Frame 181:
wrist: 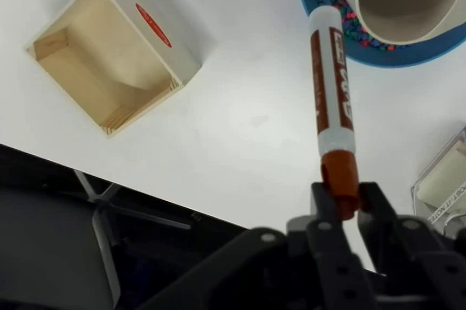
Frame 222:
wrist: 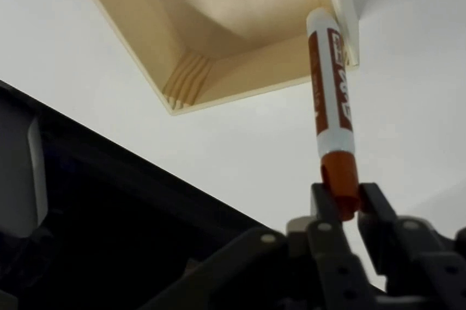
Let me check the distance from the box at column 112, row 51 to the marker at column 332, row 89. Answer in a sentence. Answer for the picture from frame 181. It's about 39.0 cm.
